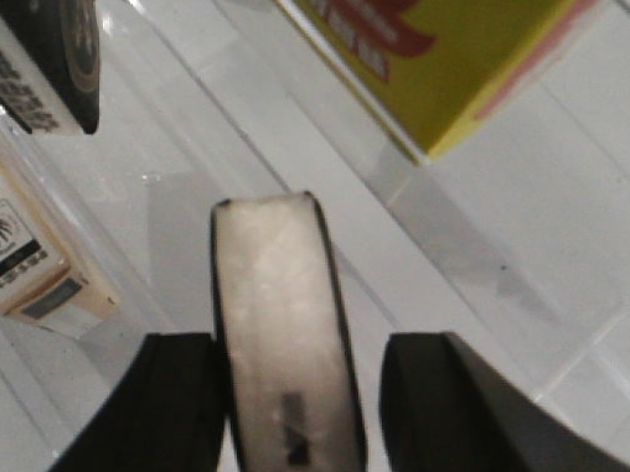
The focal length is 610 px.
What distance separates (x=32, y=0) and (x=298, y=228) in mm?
85

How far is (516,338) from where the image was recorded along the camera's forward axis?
28.2 centimetres

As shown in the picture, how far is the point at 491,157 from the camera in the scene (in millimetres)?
303

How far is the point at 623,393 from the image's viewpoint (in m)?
0.28

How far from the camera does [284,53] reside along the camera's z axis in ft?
0.98

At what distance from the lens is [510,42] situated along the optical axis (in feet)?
0.38

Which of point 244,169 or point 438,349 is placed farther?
point 244,169

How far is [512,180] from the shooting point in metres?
0.30

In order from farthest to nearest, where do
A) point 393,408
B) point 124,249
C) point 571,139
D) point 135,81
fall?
point 571,139 > point 135,81 > point 124,249 > point 393,408

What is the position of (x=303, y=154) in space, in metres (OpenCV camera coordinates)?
(-0.006, -0.039, 0.287)

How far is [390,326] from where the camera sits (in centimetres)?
27.5

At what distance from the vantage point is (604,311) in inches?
11.50

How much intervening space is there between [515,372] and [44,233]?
8.08 inches

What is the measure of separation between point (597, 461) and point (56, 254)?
14.8cm

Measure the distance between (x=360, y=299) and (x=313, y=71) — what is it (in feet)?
0.37

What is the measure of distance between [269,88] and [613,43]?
185 millimetres

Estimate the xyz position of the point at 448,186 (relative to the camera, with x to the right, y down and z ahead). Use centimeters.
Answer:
(6.4, -2.4, 29.5)

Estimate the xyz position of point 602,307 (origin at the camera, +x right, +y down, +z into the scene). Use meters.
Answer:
(0.132, 0.033, 0.292)

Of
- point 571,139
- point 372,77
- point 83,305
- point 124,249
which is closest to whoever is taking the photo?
point 372,77

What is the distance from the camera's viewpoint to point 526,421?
0.09m

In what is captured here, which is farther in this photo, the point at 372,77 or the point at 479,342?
the point at 479,342

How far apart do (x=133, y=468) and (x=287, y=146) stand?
219mm
